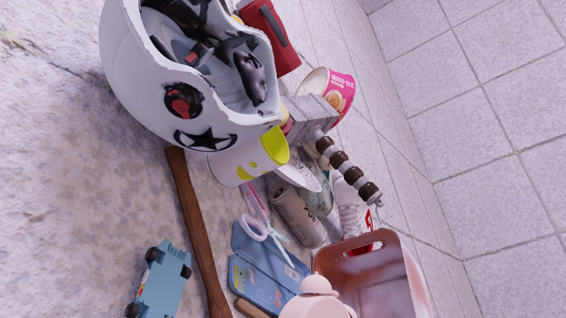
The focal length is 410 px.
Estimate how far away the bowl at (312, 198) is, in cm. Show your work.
Opposite edges: (302, 161), (333, 203)
Physical span parallel to the image plane ≈ 11.5 cm
Apparent span = √((333 - 302)² + (203 - 161)²) = 52 px
Distance from the camera = focal length · physical span / apparent span = 410 · 11.5 / 52 = 90.7 cm
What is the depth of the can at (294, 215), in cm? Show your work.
Opposite edges: (276, 186), (320, 246)
Physical span parallel to the image plane ≈ 14.1 cm
Apparent span = √((320 - 276)² + (246 - 186)²) = 74 px
Distance from the camera = focal length · physical span / apparent span = 410 · 14.1 / 74 = 78.1 cm
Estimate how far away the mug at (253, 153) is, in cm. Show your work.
Opposite edges: (211, 173), (287, 142)
Physical span parallel to the image plane ≈ 13.1 cm
Apparent span = √((287 - 211)² + (173 - 142)²) = 82 px
Distance from the camera = focal length · physical span / apparent span = 410 · 13.1 / 82 = 65.5 cm
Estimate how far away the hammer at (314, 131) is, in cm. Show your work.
Opposite edges: (282, 102), (381, 192)
Physical span parallel to the image plane ≈ 27.7 cm
Apparent span = √((381 - 282)² + (192 - 102)²) = 134 px
Distance from the camera = focal length · physical span / apparent span = 410 · 27.7 / 134 = 84.8 cm
